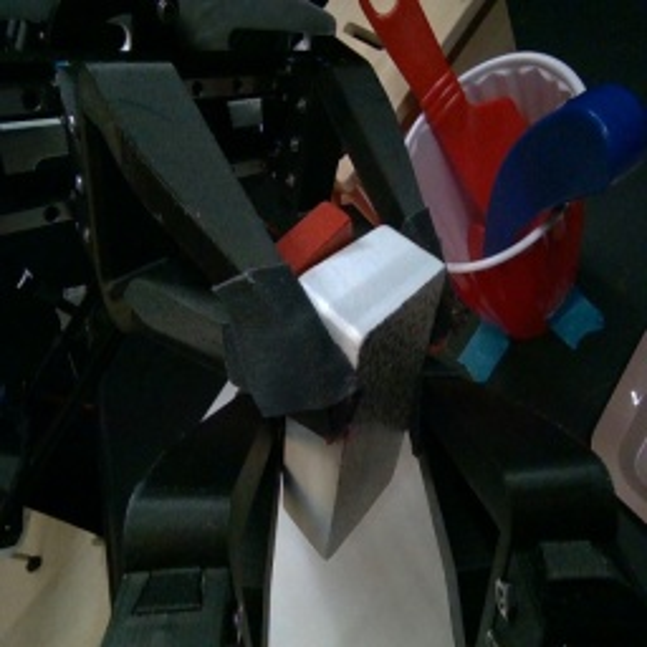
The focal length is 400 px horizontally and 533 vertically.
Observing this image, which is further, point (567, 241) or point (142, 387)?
point (142, 387)

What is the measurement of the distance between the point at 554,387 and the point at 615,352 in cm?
3.7

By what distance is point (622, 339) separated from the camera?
24.0cm

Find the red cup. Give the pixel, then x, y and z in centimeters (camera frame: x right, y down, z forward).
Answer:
(529, 291), at (11.3, -1.2, 22.0)

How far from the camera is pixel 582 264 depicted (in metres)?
0.27

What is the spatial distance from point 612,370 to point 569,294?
0.152 ft

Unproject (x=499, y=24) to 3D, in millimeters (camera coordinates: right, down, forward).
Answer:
(124, -160, 281)

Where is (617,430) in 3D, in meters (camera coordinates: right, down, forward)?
(0.163, 0.046, 0.219)

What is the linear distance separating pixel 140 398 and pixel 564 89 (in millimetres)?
523

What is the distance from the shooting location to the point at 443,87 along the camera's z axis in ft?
0.77

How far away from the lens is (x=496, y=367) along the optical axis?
282mm

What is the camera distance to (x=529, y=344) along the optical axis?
272 mm

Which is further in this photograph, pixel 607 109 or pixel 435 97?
pixel 435 97

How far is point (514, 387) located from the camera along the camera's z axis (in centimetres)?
27.0

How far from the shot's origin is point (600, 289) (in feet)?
0.84

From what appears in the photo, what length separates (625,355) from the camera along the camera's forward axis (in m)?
0.24

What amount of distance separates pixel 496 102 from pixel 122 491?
500 mm

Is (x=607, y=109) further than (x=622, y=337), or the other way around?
(x=622, y=337)

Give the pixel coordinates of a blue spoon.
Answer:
[577,140]
